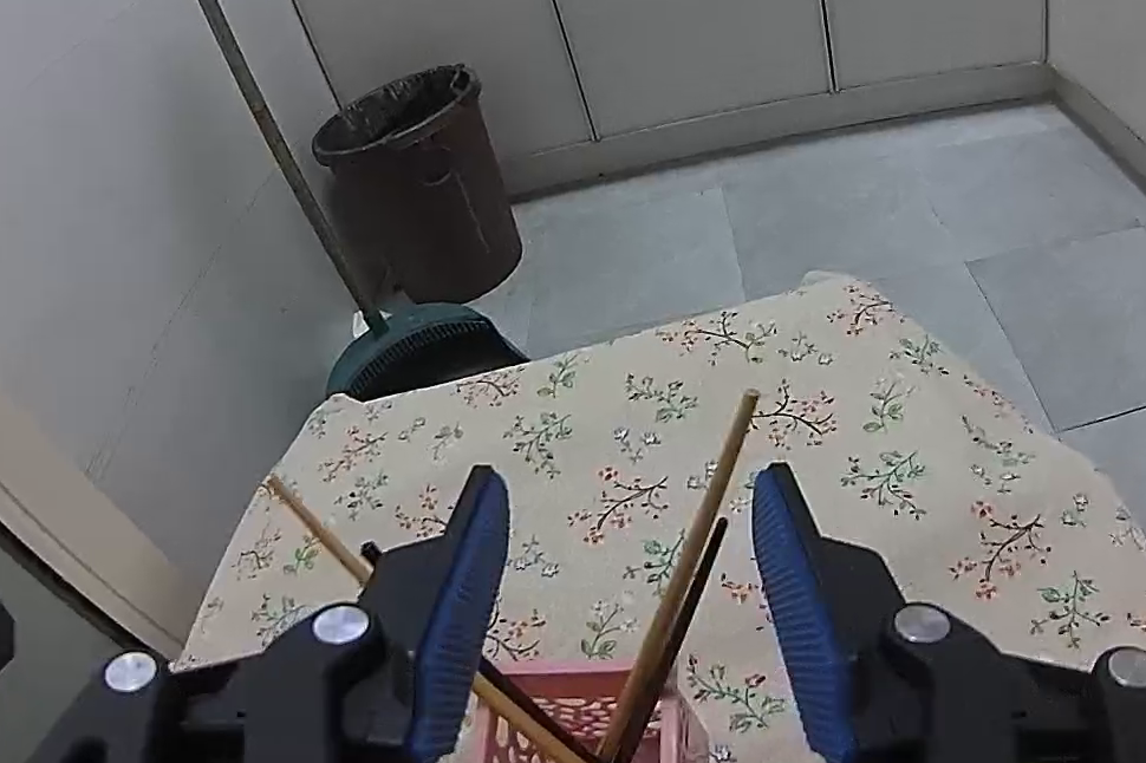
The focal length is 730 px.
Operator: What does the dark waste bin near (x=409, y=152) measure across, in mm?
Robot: 221 mm
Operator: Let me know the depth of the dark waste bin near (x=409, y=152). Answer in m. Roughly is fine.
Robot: 0.91 m
